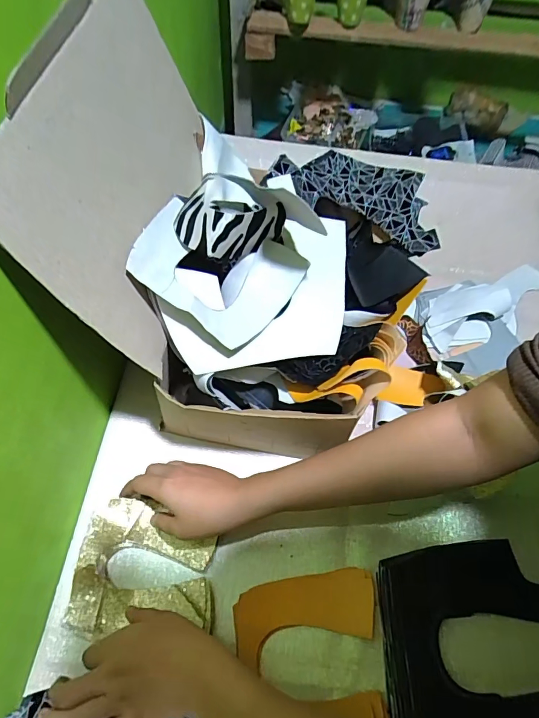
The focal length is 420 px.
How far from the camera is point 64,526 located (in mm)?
380

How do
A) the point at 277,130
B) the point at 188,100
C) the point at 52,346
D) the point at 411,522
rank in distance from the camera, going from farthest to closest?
the point at 277,130
the point at 188,100
the point at 411,522
the point at 52,346

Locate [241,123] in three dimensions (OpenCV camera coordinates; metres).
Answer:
(-0.062, -0.516, 1.019)

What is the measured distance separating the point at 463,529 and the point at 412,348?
0.719 ft

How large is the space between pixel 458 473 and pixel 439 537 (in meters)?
0.12

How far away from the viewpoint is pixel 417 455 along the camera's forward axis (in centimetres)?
34.1

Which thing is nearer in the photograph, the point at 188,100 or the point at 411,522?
the point at 411,522

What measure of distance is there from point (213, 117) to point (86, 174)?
0.79m

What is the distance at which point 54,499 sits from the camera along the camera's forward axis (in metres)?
0.36

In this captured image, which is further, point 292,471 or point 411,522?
point 411,522

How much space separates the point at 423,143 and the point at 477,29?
176 millimetres

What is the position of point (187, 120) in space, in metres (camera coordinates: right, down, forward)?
(-0.086, -0.245, 0.477)

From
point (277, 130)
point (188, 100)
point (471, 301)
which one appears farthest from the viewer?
point (277, 130)

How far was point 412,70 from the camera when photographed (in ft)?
3.22

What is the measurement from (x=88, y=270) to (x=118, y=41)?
8.58 inches

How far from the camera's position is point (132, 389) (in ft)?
1.56

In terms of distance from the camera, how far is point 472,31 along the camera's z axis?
2.415 ft

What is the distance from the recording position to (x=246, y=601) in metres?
0.37

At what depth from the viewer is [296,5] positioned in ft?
2.35

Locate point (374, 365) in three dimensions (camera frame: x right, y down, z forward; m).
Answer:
(0.097, 0.009, 0.387)

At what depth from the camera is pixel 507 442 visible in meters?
0.30

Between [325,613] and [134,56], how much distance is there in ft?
1.78
